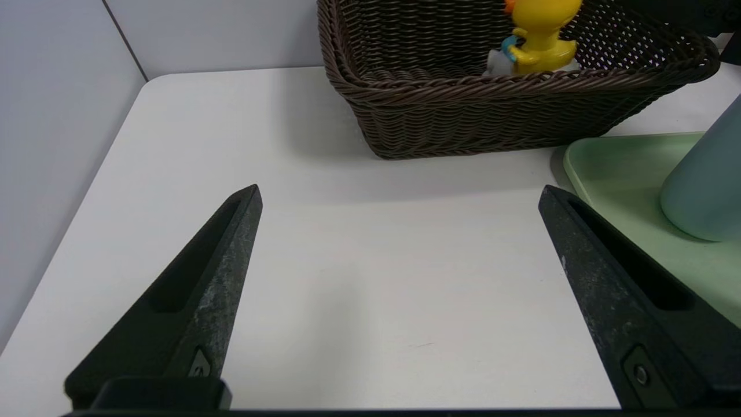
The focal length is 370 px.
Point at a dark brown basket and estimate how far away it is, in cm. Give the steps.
Location: (498, 109)
Edges: (329, 79), (704, 79)
Span in the image = 704 - 329 = 375 px
Physical span ≈ 26.2 cm
Distance from the camera = focal length × physical span / span in the image = 370 × 26.2 / 375 = 25.9 cm
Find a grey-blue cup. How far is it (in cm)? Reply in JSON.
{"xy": [706, 185], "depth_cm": 26.0}
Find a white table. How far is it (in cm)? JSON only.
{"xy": [359, 273], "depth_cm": 27.3}
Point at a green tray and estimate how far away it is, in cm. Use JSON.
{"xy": [619, 173], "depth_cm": 32.2}
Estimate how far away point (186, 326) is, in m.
0.07
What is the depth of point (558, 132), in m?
0.32
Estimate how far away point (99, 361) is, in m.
0.06
